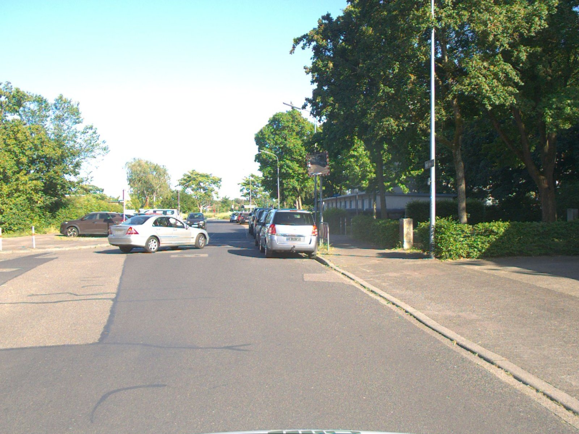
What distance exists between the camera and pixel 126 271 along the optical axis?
13.8 meters

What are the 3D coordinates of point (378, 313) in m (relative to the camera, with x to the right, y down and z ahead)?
(1.25, 1.29, 8.21)

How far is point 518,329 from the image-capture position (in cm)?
719

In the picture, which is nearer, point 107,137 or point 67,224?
point 67,224

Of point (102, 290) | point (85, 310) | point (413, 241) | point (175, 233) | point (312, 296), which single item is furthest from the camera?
point (175, 233)

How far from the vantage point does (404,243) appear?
67.3 feet

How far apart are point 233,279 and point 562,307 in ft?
20.5

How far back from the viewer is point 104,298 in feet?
31.6

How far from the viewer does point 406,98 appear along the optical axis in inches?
874

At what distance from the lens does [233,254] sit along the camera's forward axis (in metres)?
18.5

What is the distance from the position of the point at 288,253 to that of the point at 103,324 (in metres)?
12.1

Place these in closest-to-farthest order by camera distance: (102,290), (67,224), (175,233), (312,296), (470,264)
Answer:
(312,296), (102,290), (470,264), (175,233), (67,224)

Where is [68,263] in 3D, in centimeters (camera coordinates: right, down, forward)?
(-613, 122, 1618)

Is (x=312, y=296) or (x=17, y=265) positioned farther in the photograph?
(x=17, y=265)

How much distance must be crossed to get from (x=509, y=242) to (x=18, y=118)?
32.8 m

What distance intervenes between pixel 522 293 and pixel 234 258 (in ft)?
31.6

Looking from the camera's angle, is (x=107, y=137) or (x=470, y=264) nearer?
(x=470, y=264)

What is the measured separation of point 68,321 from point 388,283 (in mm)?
6111

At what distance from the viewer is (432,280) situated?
11.6 meters

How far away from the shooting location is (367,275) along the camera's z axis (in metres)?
12.9

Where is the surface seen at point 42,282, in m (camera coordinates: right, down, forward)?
(-5.04, 1.27, 11.85)

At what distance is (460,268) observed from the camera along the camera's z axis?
1307 cm

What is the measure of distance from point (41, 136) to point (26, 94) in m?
2.78
